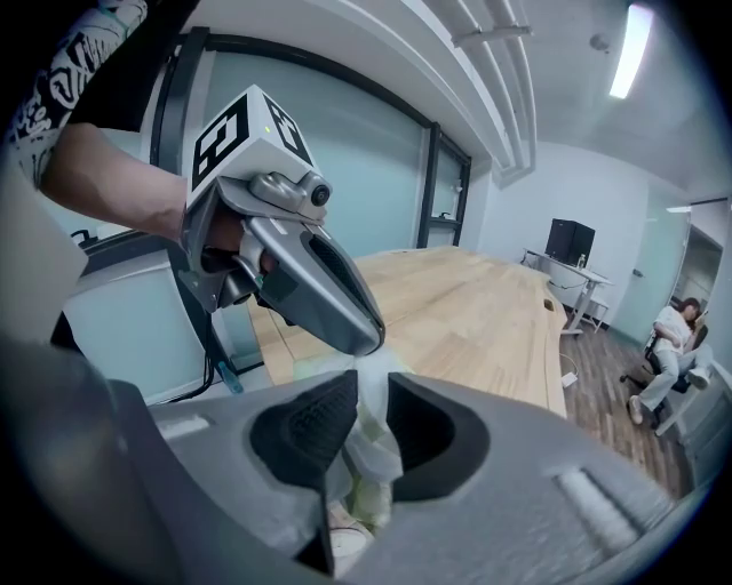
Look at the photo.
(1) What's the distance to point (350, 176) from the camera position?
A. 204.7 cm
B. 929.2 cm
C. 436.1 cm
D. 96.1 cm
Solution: D
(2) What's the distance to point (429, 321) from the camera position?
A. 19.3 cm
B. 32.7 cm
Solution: B
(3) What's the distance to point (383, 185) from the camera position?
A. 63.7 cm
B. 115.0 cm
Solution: B
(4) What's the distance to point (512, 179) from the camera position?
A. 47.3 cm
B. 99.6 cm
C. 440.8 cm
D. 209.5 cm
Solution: D
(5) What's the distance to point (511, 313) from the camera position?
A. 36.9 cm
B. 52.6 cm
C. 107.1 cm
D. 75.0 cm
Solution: A
